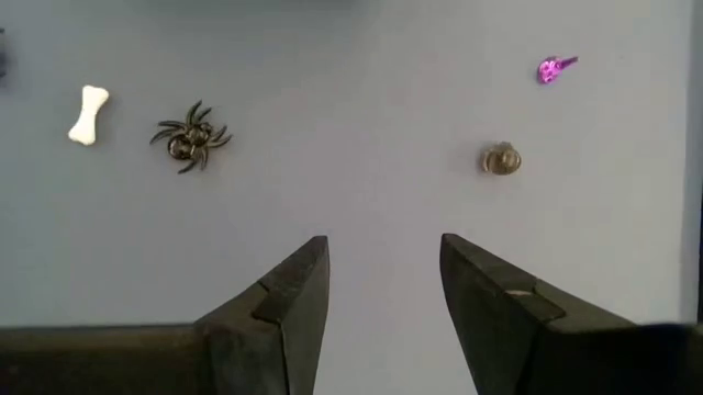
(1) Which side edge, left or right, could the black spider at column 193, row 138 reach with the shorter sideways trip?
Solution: left
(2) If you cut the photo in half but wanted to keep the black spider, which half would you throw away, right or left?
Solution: right
